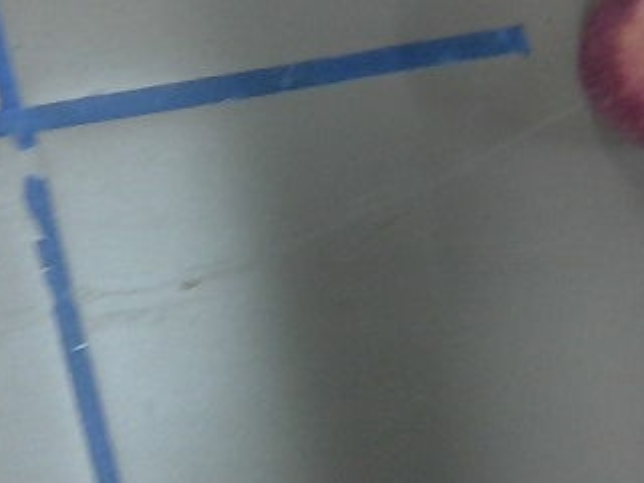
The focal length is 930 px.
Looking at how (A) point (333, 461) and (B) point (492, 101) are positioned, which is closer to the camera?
(B) point (492, 101)

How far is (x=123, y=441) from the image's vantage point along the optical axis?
0.448 meters

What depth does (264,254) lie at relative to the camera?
1.400 ft

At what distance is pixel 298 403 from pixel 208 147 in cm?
12.7

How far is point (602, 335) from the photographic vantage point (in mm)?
432

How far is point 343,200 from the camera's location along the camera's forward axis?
0.421 m

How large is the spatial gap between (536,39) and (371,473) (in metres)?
0.216

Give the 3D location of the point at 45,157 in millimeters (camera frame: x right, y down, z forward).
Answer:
(-124, -37, 420)

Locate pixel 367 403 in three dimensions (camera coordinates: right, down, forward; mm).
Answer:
(21, 76, 441)

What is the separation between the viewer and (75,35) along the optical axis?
408mm

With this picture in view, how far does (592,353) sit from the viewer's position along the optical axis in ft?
1.424

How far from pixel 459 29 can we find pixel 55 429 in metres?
0.265

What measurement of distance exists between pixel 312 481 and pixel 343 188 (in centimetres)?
14.4

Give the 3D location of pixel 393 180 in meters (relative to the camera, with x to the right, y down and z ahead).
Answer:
(0.032, -0.028, 0.418)

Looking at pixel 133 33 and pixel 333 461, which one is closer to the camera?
pixel 133 33

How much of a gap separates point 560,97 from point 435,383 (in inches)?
5.63

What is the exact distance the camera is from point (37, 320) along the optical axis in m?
0.436

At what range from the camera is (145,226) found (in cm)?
42.5

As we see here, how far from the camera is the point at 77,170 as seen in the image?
0.421 meters
